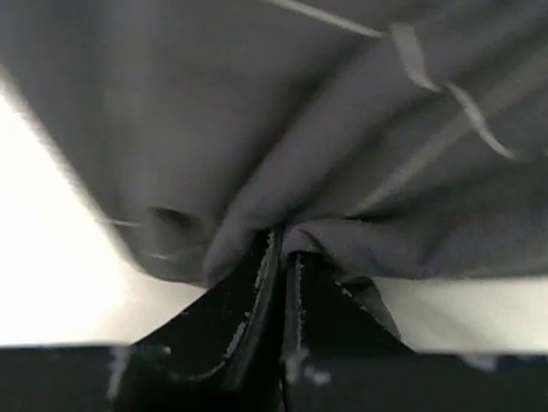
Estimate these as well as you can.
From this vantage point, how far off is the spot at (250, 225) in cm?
15.0

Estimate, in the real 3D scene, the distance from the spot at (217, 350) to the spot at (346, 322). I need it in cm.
2.0

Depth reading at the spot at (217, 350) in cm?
7.7

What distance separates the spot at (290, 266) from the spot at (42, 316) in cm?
17.8

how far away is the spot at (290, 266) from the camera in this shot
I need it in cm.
11.3

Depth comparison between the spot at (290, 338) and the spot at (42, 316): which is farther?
spot at (42, 316)

